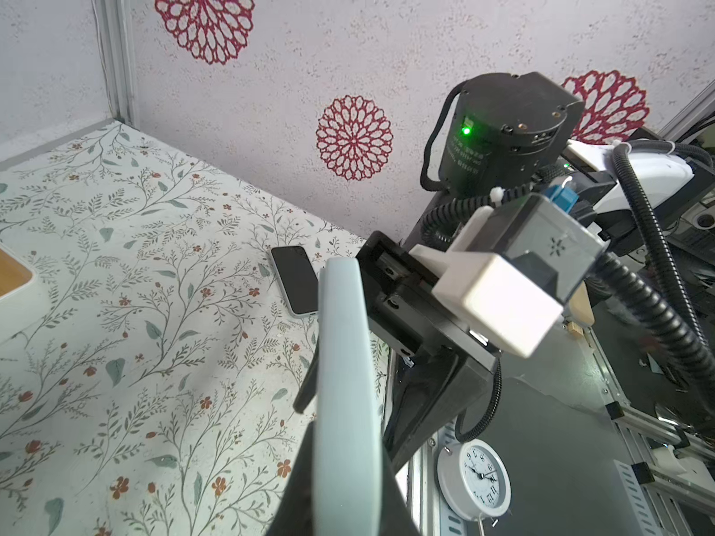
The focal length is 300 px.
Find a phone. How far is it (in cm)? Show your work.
Position in the image: (290, 259)
Endpoints: (285, 246), (310, 314)
Size in the image = √((310 − 285)² + (314 − 246)²) = 72 px
Real size ≈ 14.0 cm
Depth = focal length × real size ÷ size in the image = 300 × 14.0 ÷ 72 = 58.3 cm
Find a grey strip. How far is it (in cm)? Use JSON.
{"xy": [1, 166], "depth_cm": 49.7}
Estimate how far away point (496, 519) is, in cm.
41.7
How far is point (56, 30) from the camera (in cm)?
53.5
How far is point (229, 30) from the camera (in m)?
0.580
